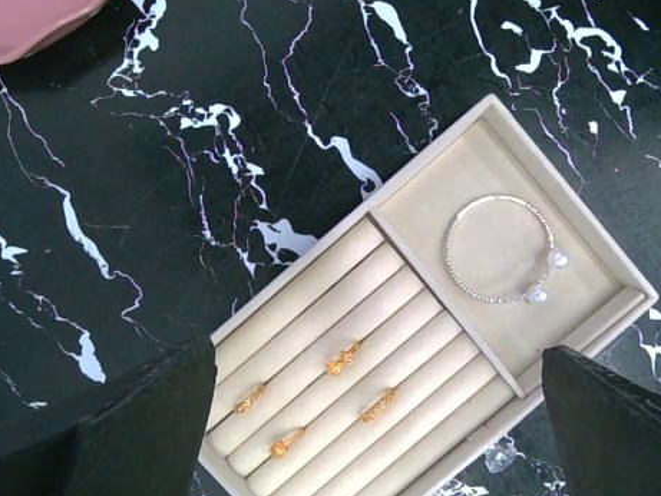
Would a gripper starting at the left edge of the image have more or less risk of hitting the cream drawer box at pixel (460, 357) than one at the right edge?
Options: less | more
less
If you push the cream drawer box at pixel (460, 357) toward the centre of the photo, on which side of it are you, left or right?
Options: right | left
right
